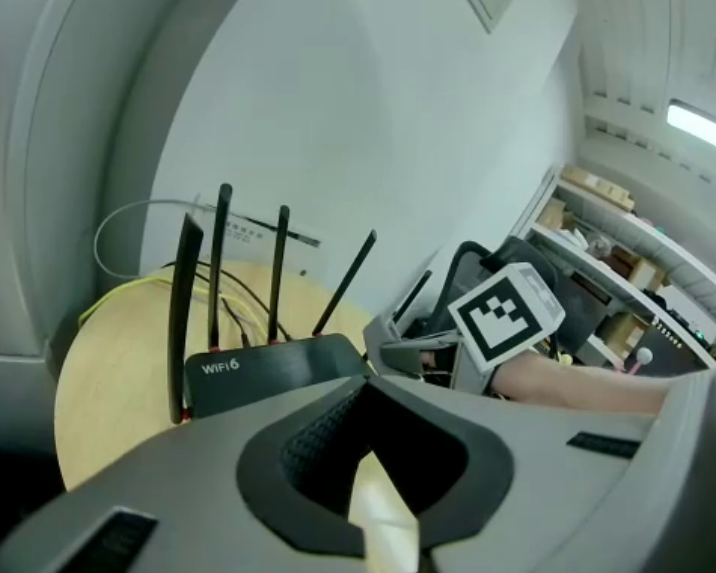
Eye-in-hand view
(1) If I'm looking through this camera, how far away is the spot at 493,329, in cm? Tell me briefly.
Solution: Measured from the camera, the spot at 493,329 is 17 centimetres away.
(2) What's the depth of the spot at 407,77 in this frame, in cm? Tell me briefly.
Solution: From the lens, the spot at 407,77 is about 40 centimetres away.
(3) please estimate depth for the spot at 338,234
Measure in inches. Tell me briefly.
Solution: Measured from the camera, the spot at 338,234 is 24 inches away.
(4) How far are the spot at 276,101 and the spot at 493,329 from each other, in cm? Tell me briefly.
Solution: The distance of the spot at 276,101 from the spot at 493,329 is about 50 centimetres.
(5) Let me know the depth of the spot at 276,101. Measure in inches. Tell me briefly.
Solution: The distance from the camera to the spot at 276,101 is 13 inches.
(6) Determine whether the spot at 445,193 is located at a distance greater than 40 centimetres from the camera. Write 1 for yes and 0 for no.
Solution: 1
